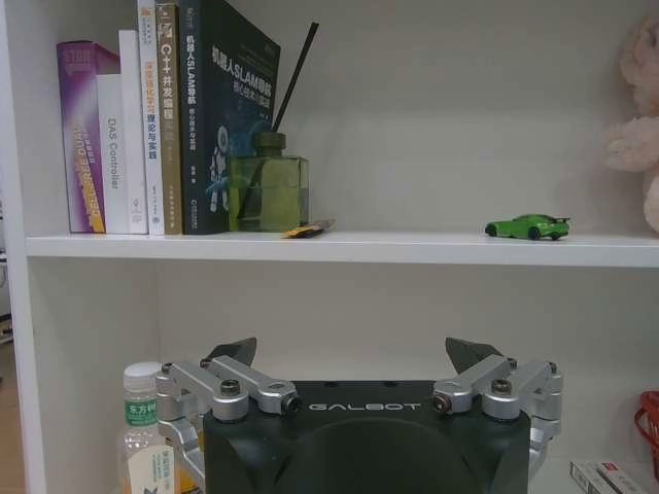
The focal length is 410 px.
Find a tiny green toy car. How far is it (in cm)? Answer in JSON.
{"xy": [526, 226], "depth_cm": 39.2}
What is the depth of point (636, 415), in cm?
56.5
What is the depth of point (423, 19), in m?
0.550
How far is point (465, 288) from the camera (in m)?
0.593
